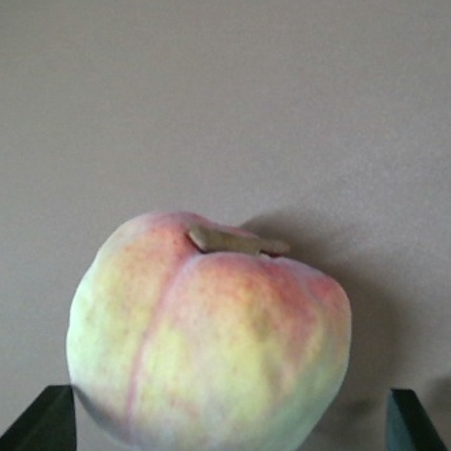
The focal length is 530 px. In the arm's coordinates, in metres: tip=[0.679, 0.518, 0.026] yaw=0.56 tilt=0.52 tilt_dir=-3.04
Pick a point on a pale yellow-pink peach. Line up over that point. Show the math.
Pale yellow-pink peach: pixel (211, 343)
Where the gripper would land: (236, 399)
Gap right in the image: about 0.016 m, after correcting for the viewing angle (in raw pixels, the point is left of the landing spot)
Gap up in the image: about 0.024 m
Image right, in the arm's axes = (cos(yaw), sin(yaw)) = (cos(0.56), sin(0.56)) = (0.847, 0.531)
Image up, in the arm's axes = (-sin(yaw), cos(yaw)) = (-0.531, 0.847)
Move = gap right * image right + gap up * image up = 0.016 * (0.847, 0.531) + 0.024 * (-0.531, 0.847) = (0.001, 0.029) m
New position = tip + move = (0.679, 0.518) + (0.001, 0.029) = (0.680, 0.547) m
Length of the move = sqrt(0.001^2 + 0.029^2) = 0.029 m
Lined up to begin with (within 0.02 m)? 0.029 >= 0.02, so no
